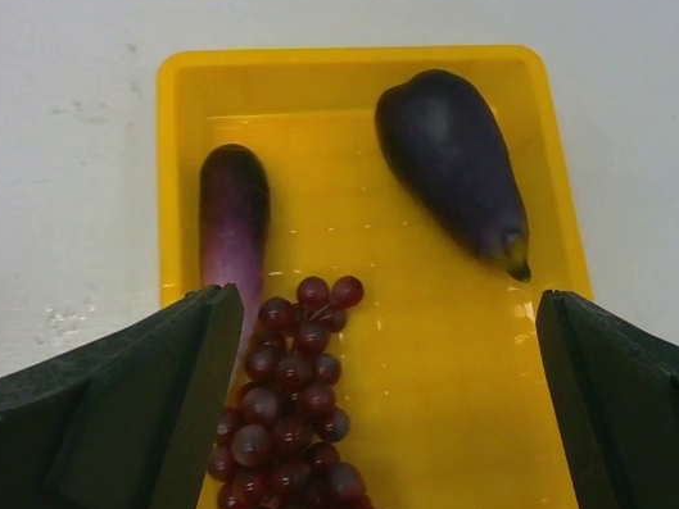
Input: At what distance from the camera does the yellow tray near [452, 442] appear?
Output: I'd estimate 35.5 cm.
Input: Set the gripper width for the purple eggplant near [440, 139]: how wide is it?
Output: Around 6.0 cm, I'd say.
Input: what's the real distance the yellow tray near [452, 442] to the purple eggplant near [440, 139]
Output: Approximately 19.2 cm.
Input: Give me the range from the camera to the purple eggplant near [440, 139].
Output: The purple eggplant near [440, 139] sits about 33.7 cm away.
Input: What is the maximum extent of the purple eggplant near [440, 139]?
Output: I'd say 13.1 cm.
